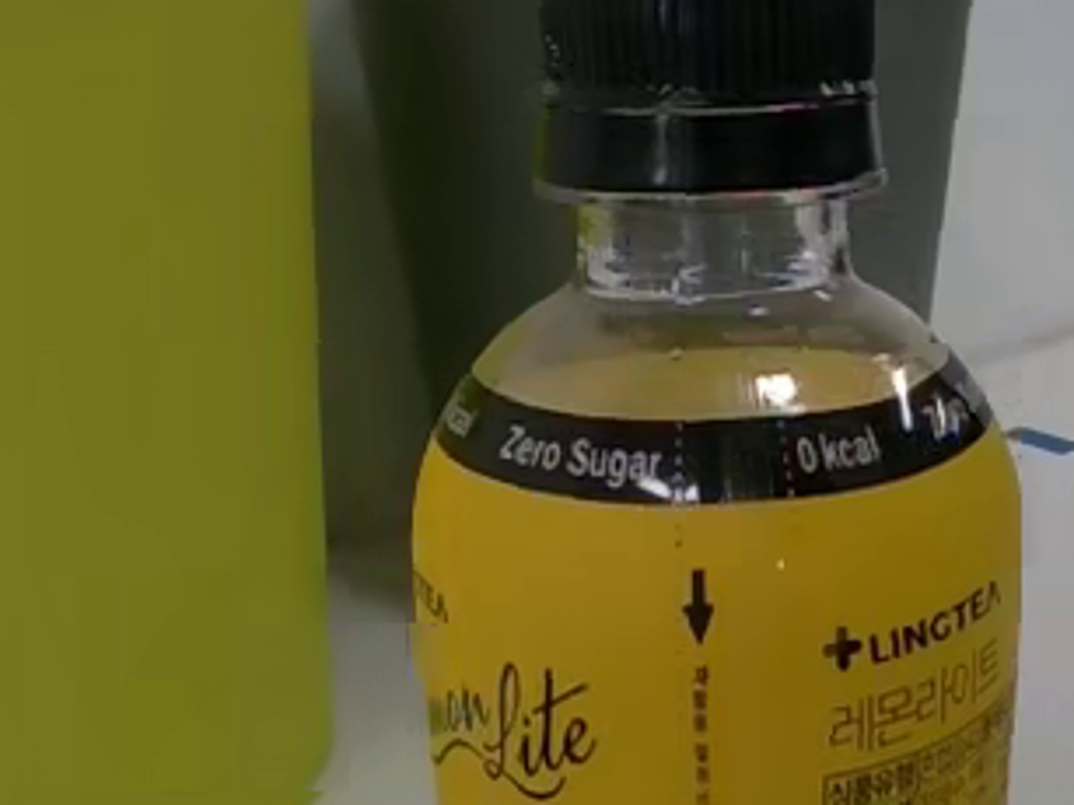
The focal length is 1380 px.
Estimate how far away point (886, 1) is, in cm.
36.6
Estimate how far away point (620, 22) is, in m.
0.113
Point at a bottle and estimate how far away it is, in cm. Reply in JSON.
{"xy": [715, 617], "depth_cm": 11.6}
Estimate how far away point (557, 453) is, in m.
0.119
